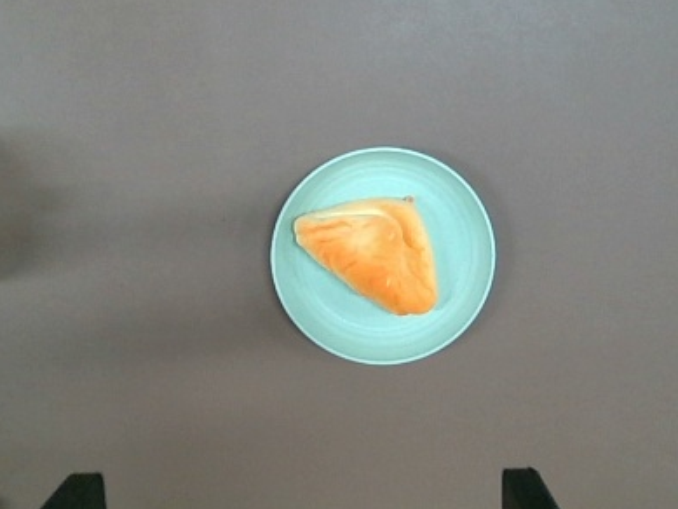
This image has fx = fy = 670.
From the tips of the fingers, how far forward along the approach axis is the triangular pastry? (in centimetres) Around 42.7 centimeters.
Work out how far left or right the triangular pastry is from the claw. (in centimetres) Right by 2.4 centimeters.
